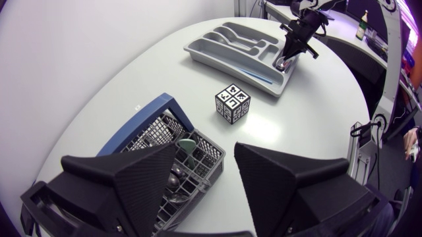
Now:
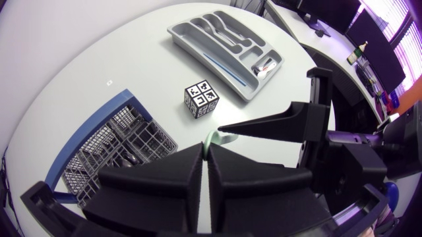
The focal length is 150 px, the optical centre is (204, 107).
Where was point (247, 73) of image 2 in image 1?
[270, 70]
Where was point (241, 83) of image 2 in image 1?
[266, 82]
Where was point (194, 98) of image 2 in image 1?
[226, 102]
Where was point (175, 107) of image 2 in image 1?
[209, 117]
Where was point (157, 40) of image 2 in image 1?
[177, 61]
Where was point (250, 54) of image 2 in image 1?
[268, 54]
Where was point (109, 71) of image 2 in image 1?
[135, 97]
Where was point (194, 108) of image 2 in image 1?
[228, 112]
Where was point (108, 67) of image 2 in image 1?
[134, 93]
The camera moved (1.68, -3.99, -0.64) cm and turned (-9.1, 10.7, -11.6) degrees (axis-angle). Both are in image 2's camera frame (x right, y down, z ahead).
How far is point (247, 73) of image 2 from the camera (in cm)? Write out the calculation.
In image 1: (270, 70)
Lens distortion: too large to triangulate
Estimated depth: about 43.5 cm
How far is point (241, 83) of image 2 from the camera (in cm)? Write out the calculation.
In image 1: (266, 82)
Lens distortion: small
Without the rotation = (266, 82) rotated by (9.1, -10.7, 11.6) degrees = (243, 69)
Parallax in y = 69 - 83 = -14 px
Pixels from centre = 69 - 107 = -38 px
Depth = (focal length * move down - pixels from centre * move ahead) / parallax = (150 * (-3.99) - (-38) * (-0.64)) / (-14) = (-598.5 - 24.32) / (-14) = -622.82 / (-14) = 44.5 cm
